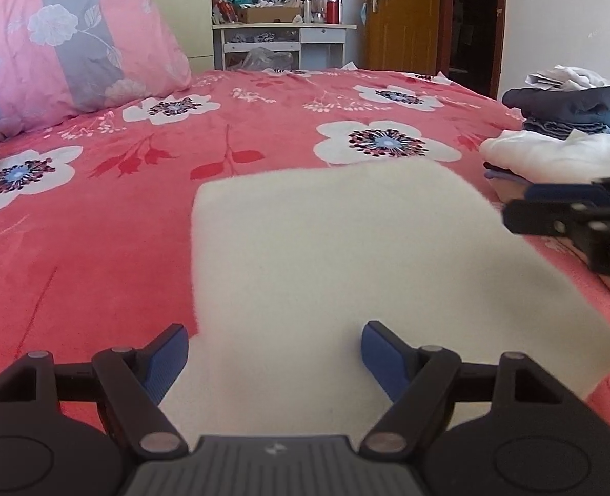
**Please tell me the depth of the spot at [594, 340] as seen from the camera. [centimetres]**
15.4 cm.

**Looking at this photo, is the spot at [83, 10] or the spot at [398, 385] farther from where the picture was taken?**
The spot at [83, 10].

**Quick one: depth of the spot at [471, 40], in centimetres?**
275.9 cm.

**how far is it the spot at [594, 340] to the spot at [471, 40]
[centimetres]**
343.9 cm.

